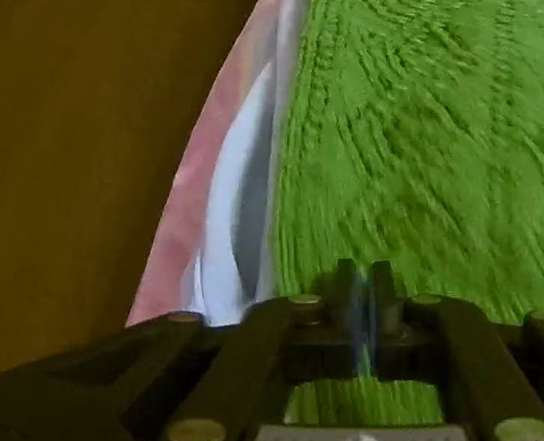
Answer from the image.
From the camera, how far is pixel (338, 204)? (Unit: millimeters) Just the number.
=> 178
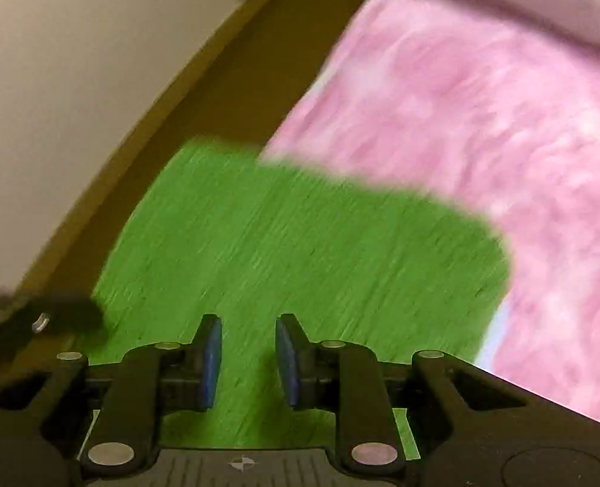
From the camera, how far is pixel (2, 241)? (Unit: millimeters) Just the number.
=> 1019
